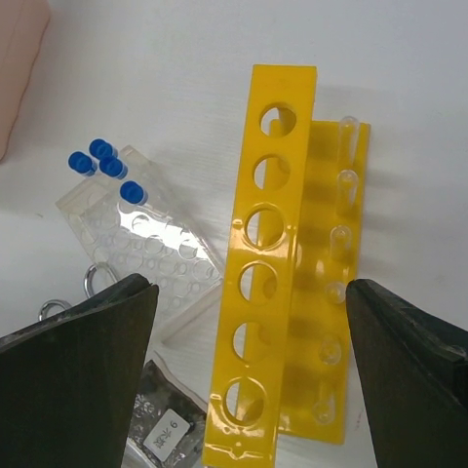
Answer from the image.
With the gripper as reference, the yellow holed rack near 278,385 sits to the right.
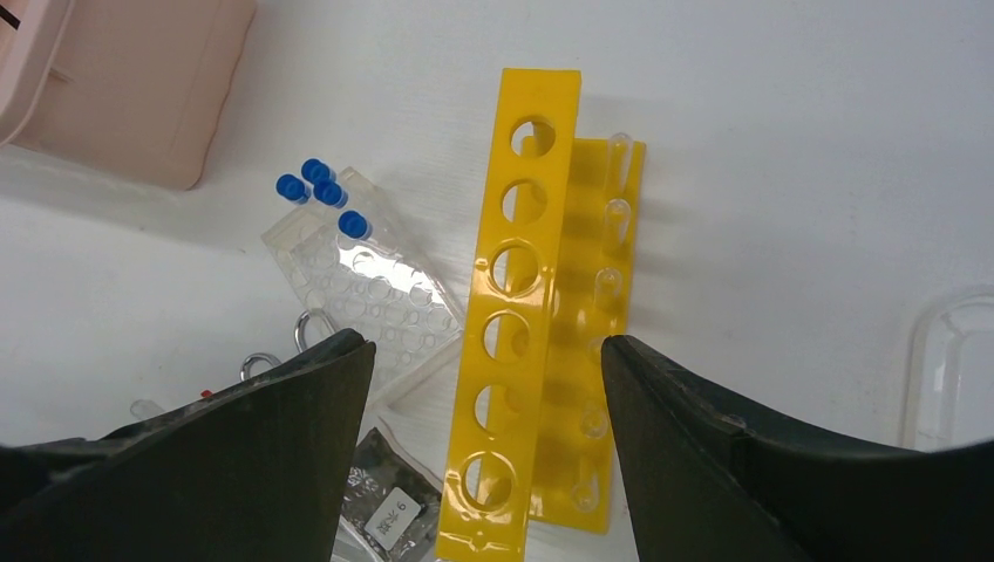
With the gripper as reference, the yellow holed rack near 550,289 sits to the right.
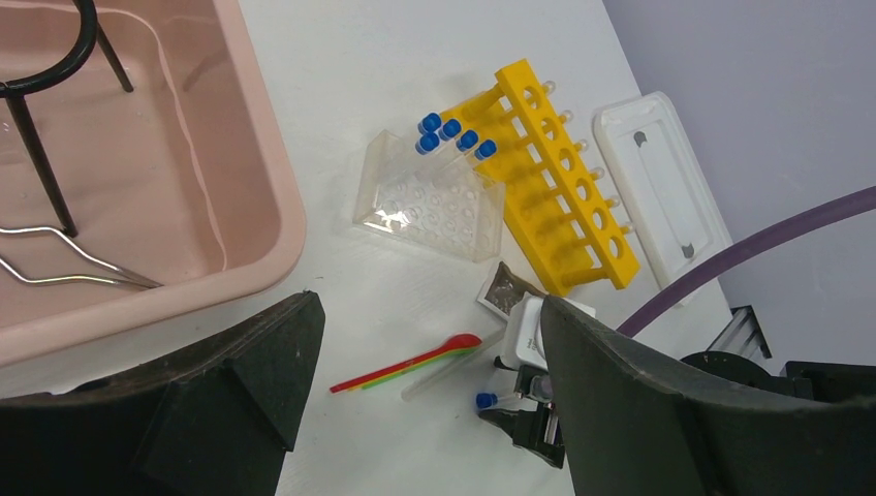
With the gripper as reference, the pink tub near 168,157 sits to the left.
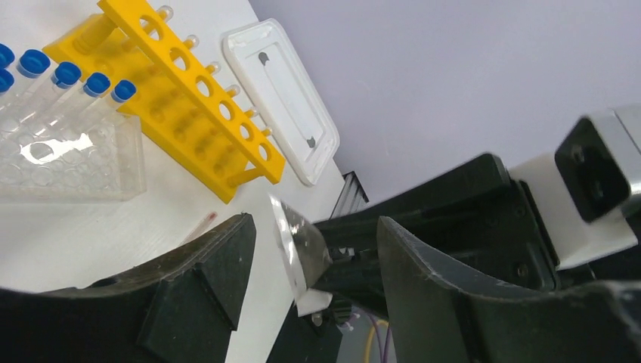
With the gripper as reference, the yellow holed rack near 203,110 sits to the left.
